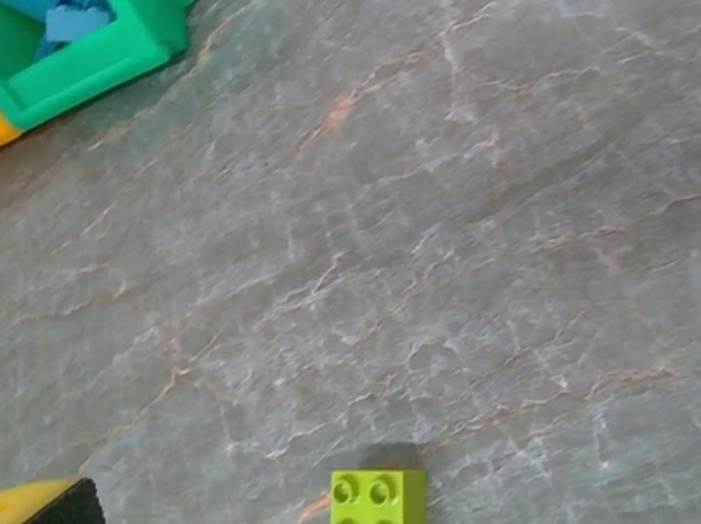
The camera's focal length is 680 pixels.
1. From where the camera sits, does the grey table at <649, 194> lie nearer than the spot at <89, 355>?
Yep
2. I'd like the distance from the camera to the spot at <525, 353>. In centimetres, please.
It's roughly 25.1 cm from the lens.
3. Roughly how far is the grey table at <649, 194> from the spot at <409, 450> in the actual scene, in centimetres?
About 13.5 cm, straight-line.
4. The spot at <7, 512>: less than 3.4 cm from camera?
Nope
